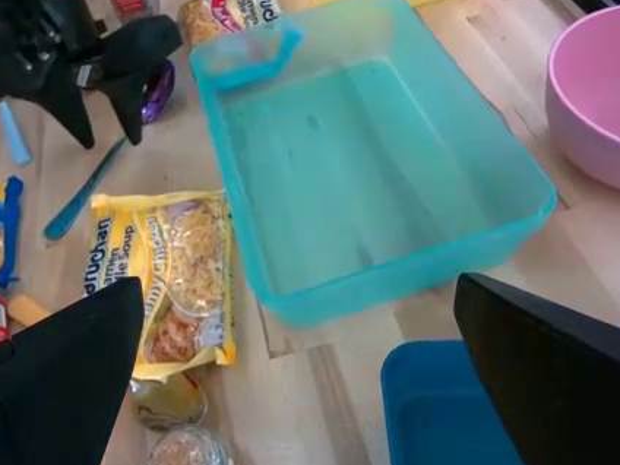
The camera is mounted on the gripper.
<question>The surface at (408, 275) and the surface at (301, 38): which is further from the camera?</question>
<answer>That would be the surface at (301, 38).</answer>
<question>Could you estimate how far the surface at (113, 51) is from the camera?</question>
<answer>0.340 m, roughly.</answer>
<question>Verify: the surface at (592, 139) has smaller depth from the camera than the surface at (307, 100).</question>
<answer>yes</answer>
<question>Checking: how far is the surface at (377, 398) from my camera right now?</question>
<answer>The depth is 0.298 m.</answer>
